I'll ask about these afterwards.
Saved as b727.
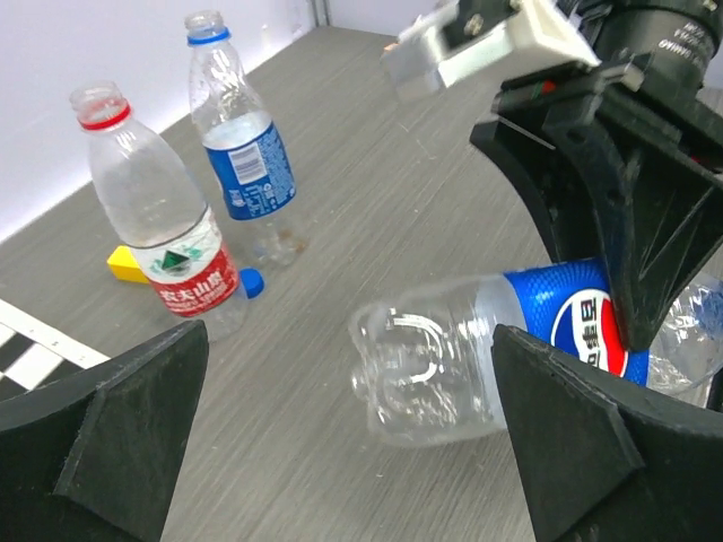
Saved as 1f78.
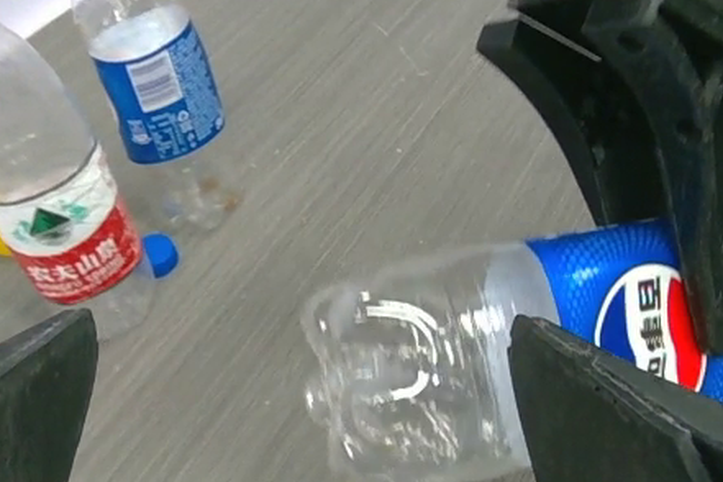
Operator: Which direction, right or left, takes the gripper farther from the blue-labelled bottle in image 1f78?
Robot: Right.
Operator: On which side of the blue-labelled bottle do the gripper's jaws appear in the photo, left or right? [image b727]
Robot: Right.
